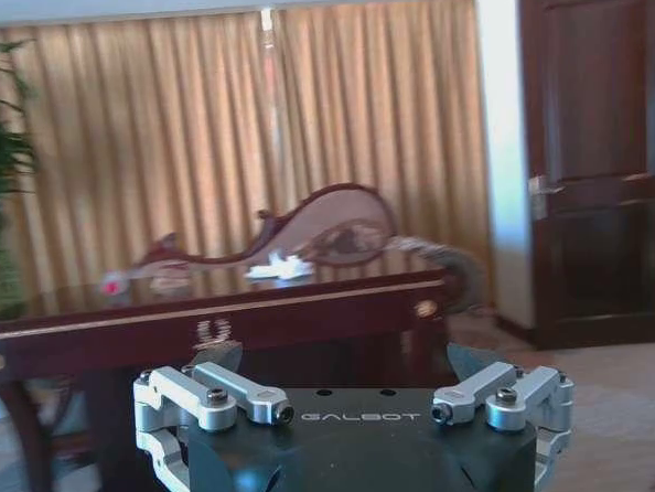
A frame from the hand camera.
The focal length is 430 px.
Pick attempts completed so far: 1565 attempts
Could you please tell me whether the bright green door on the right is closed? The door on the right is actually dark brown, not bright green, and it appears to be closed.
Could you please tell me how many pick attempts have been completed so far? So far, 1565 pick attempts have been completed.
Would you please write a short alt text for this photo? A robot gripper faces a dark reddish-brown table in a room with long curtains, an ornate sofa and a wooden door.
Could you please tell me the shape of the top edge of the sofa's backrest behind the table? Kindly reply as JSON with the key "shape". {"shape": "curved"}
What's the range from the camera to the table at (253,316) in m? 1.07 m
